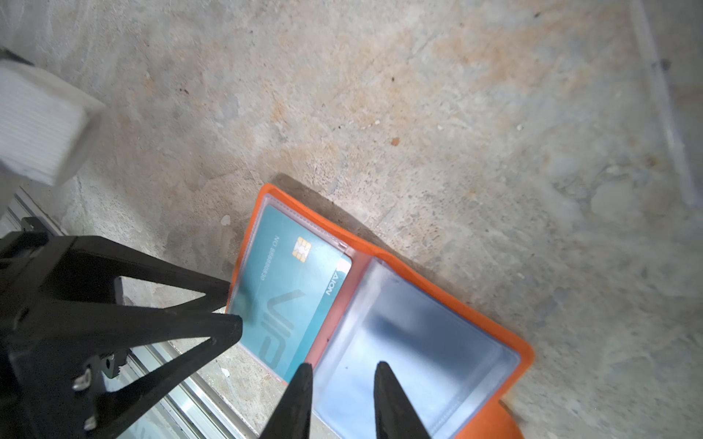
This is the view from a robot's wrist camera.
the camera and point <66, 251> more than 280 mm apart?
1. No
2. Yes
1. No
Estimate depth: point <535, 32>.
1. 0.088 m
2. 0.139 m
1. 0.088 m
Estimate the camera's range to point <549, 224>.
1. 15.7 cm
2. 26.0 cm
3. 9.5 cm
3. 9.5 cm
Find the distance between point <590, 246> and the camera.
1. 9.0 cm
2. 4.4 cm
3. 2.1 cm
1. 9.0 cm
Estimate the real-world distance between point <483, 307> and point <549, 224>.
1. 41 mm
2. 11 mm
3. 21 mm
1. 41 mm
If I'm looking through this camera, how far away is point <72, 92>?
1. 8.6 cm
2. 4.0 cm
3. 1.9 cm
1. 8.6 cm
